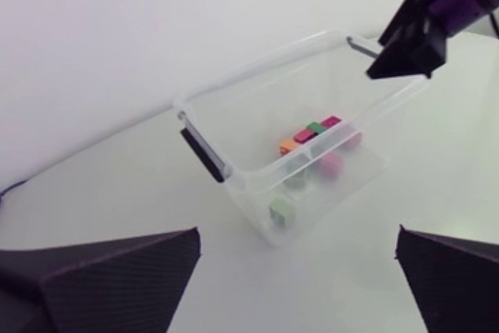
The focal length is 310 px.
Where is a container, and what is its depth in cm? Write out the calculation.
Pixel: (305, 86)
Opposite edges: (266, 59), (361, 185)
Size in pixels = √((361 − 266)² + (185 − 59)²) = 158 px
Physical size ≈ 23.8 cm
Depth = focal length × physical size ÷ size in pixels = 310 × 23.8 ÷ 158 = 46.7 cm
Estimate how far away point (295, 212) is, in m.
0.437
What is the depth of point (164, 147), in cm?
56.7
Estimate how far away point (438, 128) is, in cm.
55.1
